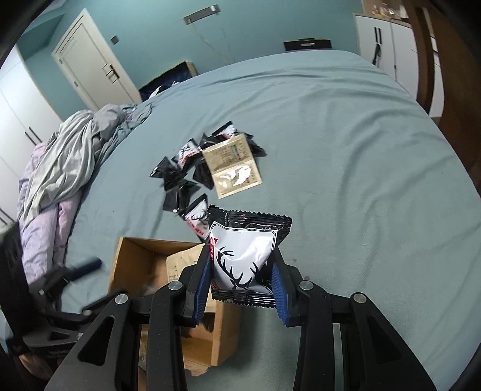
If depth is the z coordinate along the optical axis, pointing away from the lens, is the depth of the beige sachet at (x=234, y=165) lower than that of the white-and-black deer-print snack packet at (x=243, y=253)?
no

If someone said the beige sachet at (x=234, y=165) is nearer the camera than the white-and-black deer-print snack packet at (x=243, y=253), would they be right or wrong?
wrong

